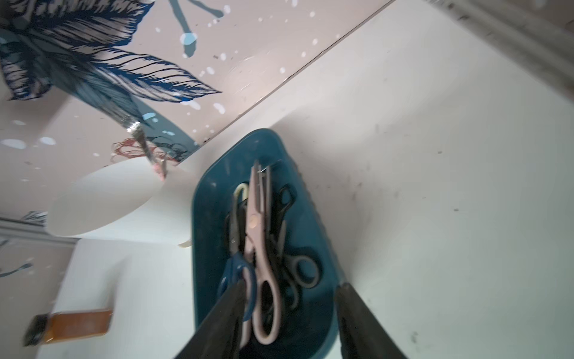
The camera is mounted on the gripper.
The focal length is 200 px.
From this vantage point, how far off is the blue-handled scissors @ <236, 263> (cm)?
23.2

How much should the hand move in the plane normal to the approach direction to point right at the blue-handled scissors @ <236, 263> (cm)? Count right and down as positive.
-6.0, 9.8

